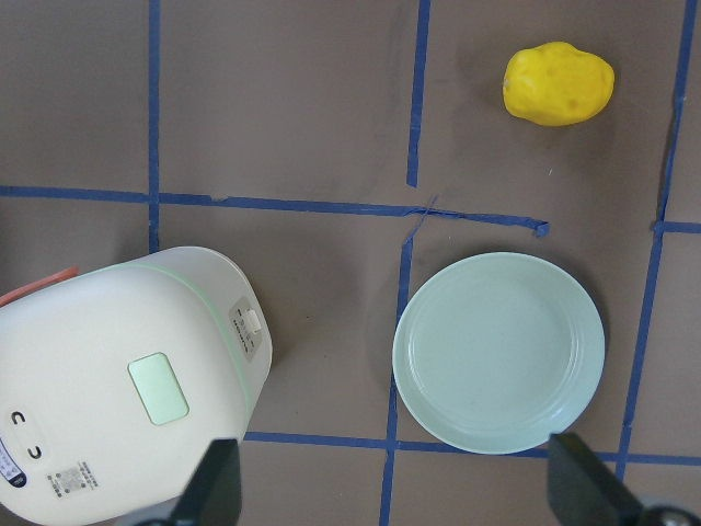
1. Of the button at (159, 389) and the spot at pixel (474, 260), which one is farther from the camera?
The spot at pixel (474, 260).
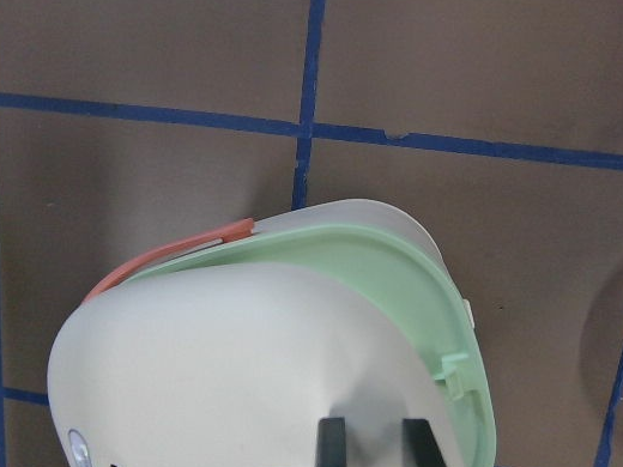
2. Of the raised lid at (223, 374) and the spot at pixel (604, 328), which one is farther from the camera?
The spot at pixel (604, 328).
